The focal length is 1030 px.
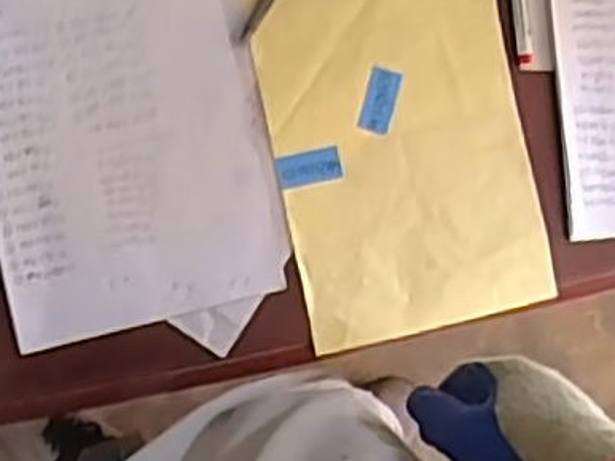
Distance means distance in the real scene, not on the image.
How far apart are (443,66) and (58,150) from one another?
1.034ft

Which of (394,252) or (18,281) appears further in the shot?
(394,252)

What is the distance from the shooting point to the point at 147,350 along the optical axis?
78.8 cm

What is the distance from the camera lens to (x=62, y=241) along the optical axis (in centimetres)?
76.7

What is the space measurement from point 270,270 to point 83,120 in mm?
184

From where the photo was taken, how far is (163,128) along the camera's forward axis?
79.1 cm

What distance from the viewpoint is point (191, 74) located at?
794mm

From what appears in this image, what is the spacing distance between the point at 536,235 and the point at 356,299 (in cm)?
16.0

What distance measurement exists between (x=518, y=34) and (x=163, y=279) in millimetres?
353

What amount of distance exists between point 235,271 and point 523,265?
23.9cm

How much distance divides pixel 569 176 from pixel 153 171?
34.1cm

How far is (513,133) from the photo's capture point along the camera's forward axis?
84.8 centimetres

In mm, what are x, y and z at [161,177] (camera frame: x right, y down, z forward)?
(-113, -41, 790)

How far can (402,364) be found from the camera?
139.1cm

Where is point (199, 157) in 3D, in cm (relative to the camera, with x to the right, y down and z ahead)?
(-8.4, -5.7, 79.7)

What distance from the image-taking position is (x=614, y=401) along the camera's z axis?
1479 millimetres

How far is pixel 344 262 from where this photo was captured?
2.686ft

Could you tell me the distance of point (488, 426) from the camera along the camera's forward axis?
60.0 cm

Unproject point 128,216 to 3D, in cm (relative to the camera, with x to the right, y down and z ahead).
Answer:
(-13.8, -1.1, 78.2)
